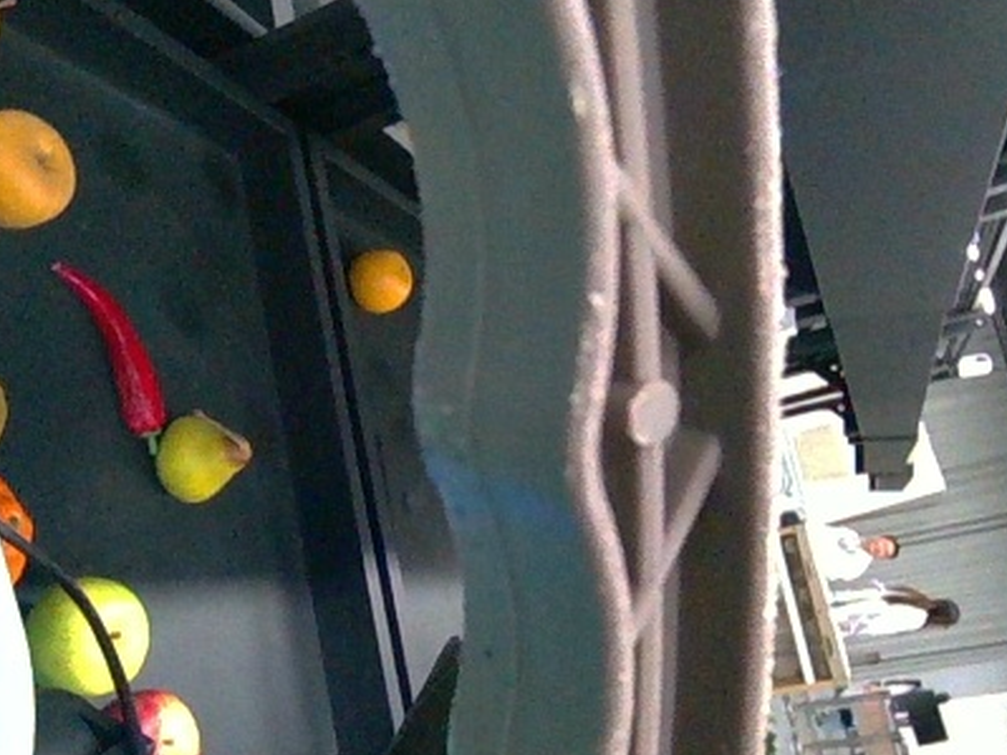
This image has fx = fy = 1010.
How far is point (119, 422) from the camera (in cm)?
78.1
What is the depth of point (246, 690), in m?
0.84
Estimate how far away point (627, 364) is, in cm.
6.4
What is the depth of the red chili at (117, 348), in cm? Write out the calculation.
Real span ≈ 13.8 cm
Edge pixels: (80, 268), (157, 433)
Span in the image = √((157 - 80)² + (433 - 268)²) = 182 px
Depth = focal length · real span / span in the image = 1010 · 13.8 / 182 = 76.6 cm
